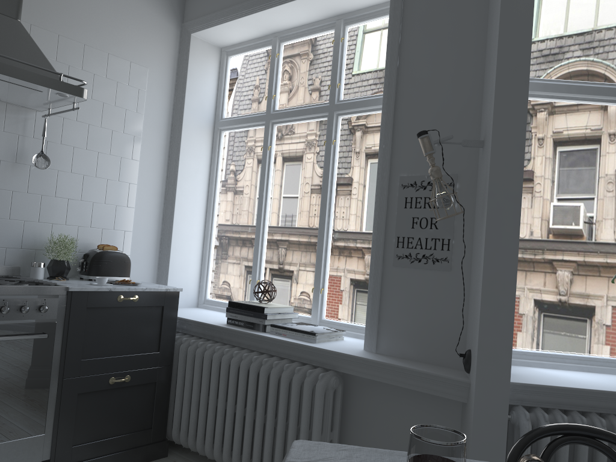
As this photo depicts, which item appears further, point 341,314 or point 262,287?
point 262,287

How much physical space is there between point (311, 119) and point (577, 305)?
195 centimetres

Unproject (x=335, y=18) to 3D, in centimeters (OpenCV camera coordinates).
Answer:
(18, -139, 348)

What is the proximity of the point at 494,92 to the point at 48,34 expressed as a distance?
8.72 feet

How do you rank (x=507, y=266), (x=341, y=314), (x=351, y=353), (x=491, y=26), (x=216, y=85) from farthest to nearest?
1. (x=216, y=85)
2. (x=341, y=314)
3. (x=351, y=353)
4. (x=491, y=26)
5. (x=507, y=266)

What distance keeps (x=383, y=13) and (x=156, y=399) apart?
272 cm

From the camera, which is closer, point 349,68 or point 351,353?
point 351,353

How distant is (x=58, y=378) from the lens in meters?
2.75

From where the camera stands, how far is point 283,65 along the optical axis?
12.5 ft

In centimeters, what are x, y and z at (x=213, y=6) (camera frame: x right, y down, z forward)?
(-67, -160, 380)

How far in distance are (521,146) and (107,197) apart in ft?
8.66

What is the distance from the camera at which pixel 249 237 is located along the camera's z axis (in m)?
3.87

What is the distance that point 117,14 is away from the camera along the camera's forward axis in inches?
142

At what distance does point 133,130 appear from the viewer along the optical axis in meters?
3.72

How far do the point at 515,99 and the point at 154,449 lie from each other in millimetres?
2749

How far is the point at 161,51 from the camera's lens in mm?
3877

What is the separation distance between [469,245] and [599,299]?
32.8 inches

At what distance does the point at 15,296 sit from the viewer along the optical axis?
258 centimetres

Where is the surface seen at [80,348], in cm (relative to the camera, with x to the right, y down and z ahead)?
(-121, 62, 283)

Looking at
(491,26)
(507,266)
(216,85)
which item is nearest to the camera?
(507,266)

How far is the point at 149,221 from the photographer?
3.85 metres

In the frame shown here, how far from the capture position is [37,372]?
8.75 feet
